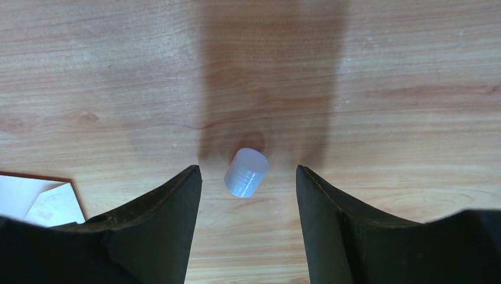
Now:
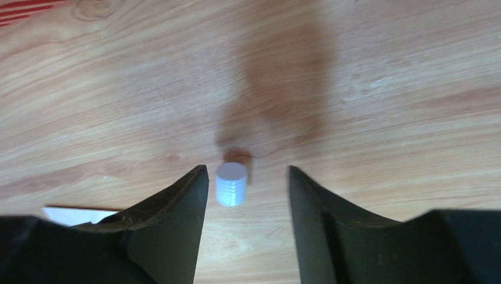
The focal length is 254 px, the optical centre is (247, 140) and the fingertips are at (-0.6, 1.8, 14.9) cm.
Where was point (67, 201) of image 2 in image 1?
out of view
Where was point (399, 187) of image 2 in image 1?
[337, 175]
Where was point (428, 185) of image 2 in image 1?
[363, 175]
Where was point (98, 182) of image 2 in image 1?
out of view
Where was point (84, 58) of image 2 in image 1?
out of view
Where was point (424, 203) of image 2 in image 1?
[357, 191]
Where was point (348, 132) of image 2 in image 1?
[298, 113]
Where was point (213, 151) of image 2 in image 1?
[142, 115]
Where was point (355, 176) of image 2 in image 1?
[298, 159]
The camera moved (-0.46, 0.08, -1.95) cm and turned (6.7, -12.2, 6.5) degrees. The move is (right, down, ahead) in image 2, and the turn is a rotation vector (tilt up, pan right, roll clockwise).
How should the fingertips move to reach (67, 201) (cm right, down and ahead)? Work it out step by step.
In image 1: out of view, so can't triangulate
Depth: about 21.4 cm
Right of the camera: about -15.4 cm
Down from the camera: about 5.2 cm
From the fingertips = (right, down, depth) - fingertips = (-15.4, 5.2, 21.4) - (-0.6, 1.8, 14.9) = (-14.8, 3.4, 6.5) cm
Between the fingers? no
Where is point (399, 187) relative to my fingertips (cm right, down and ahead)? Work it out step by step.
In image 1: (337, 175)
Lens distortion: small
Corrected for the turn = (337, 175) rotated by (-6.7, 12.2, -6.5) degrees = (413, 196)
Parallax in x = 413 - 399 = 14 px
Pixels from centre = 413 - 247 = 166 px
Depth = (focal length * move right - pixels from centre * move ahead) / parallax = (254 * (-0.46) - 166 * (-1.95)) / 14 = (-116.84 - (-323.7)) / 14 = 206.86 / 14 = 14.8 cm
Right of the camera = (x - centre x) * depth / focal length = (399 - 247) * 14.8 / 254 = 8.9 cm
Down from the camera = (y - centre y) * depth / focal length = (187 - 140) * 14.8 / 254 = 2.7 cm
From the fingertips = (right, down, depth) - fingertips = (8.9, 2.7, 14.8) - (-0.6, 1.8, 14.9) = (9.5, 0.9, -0.1) cm
Between the fingers? no
